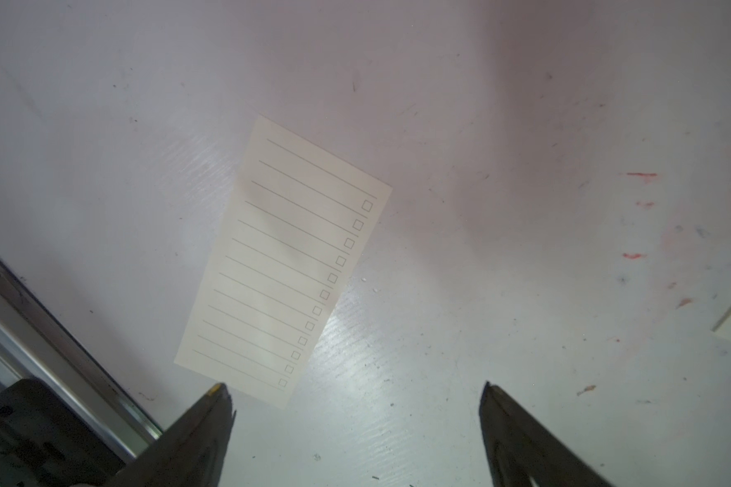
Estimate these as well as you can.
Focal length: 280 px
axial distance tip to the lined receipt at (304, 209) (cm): 6.7
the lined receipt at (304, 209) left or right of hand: left
